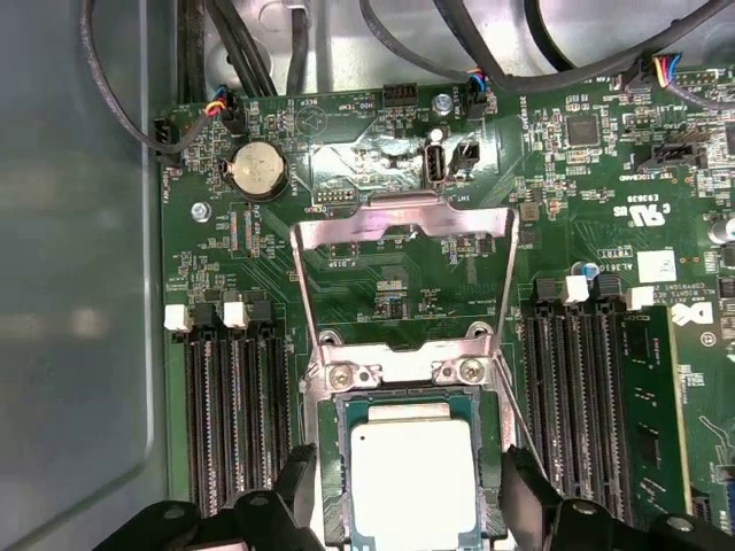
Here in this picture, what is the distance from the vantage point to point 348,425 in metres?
0.160

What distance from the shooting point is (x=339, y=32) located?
191mm

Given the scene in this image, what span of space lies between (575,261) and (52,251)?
0.551ft

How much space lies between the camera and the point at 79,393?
12.8 centimetres

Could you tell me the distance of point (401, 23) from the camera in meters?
0.190

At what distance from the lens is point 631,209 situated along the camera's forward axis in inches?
6.56

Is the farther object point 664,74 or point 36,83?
point 664,74

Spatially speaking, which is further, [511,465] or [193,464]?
[193,464]

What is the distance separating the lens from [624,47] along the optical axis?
0.603 feet

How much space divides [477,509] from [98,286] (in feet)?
0.474

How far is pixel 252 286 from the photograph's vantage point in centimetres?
17.1

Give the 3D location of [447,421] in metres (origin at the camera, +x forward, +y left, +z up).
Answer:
(0.157, -0.028, -0.047)

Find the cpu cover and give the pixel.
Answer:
(403,215)

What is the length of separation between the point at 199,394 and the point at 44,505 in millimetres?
59

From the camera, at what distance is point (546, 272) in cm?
16.7

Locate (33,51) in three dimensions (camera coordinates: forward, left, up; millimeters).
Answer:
(119, 88, 62)

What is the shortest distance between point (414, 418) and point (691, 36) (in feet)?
0.611
